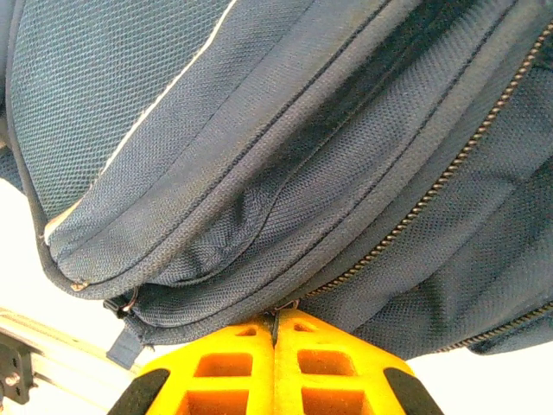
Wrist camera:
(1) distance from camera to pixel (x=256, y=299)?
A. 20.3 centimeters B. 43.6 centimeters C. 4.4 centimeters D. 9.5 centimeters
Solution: D. 9.5 centimeters
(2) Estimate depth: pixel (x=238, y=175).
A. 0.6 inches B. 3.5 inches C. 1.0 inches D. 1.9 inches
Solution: B. 3.5 inches
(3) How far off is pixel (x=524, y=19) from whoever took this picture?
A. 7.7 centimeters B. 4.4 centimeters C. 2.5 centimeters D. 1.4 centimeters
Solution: A. 7.7 centimeters
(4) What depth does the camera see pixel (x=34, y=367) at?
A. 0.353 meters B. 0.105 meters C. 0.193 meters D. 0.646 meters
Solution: A. 0.353 meters
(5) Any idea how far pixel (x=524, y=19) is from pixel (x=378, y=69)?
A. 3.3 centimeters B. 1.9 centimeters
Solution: A. 3.3 centimeters
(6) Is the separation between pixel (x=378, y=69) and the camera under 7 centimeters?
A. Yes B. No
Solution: B. No
